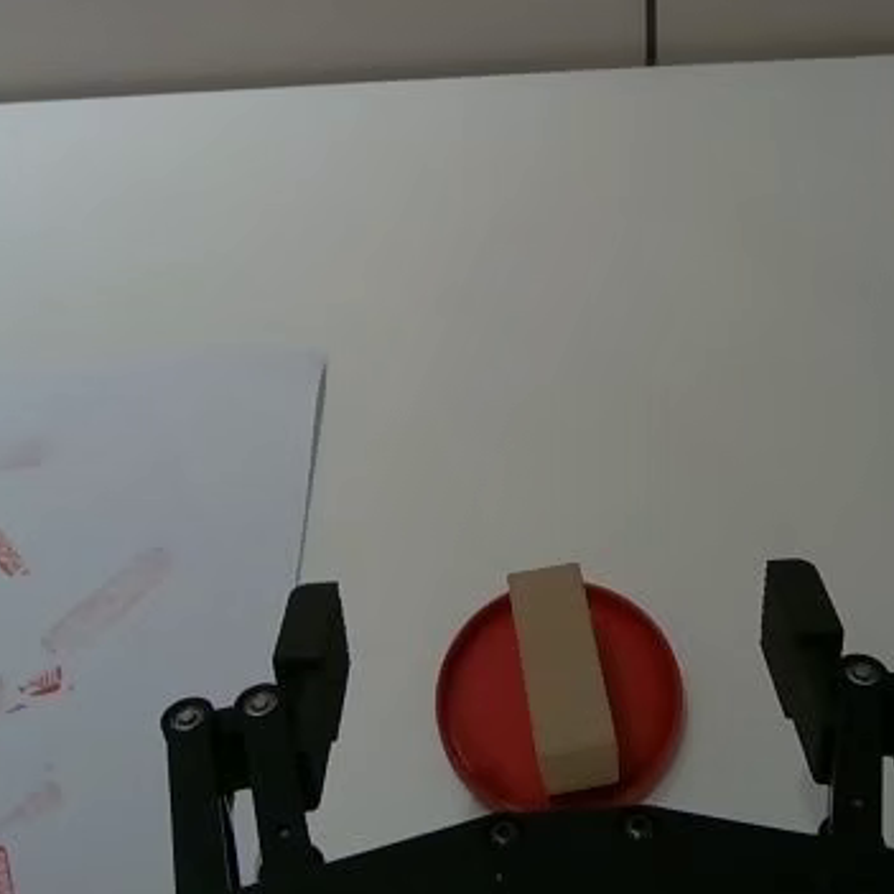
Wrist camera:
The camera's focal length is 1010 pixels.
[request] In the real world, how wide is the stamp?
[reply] 0.7 in
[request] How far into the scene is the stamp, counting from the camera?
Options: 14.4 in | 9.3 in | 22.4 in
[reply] 9.3 in
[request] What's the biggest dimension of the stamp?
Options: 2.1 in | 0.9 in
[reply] 2.1 in
